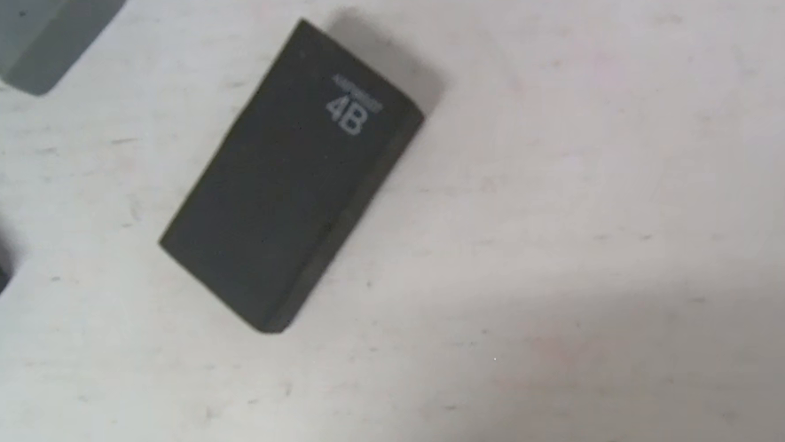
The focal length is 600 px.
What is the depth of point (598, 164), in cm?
9.9
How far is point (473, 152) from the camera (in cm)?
10.3
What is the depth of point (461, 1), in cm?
10.3
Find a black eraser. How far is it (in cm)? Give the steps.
Position in the image: (321, 132)
Edge pixels: (215, 294), (365, 64)
Apparent size = sqrt((365 - 215)^2 + (294 - 64)^2) = 275 px
Physical size ≈ 4.4 cm
Distance from the camera = focal length * physical size / apparent size = 600 * 4.4 / 275 = 9.6 cm
